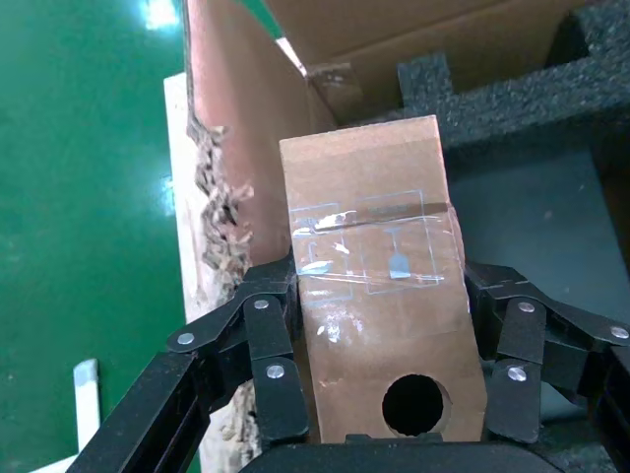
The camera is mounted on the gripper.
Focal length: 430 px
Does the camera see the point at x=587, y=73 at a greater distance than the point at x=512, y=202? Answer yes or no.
No
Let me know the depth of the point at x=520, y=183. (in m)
0.367 metres
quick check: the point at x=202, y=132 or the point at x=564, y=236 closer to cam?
The point at x=202, y=132
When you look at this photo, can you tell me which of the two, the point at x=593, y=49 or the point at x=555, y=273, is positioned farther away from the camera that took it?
The point at x=555, y=273
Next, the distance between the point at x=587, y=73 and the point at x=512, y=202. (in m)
0.120 metres
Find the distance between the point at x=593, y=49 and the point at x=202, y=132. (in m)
0.271 metres
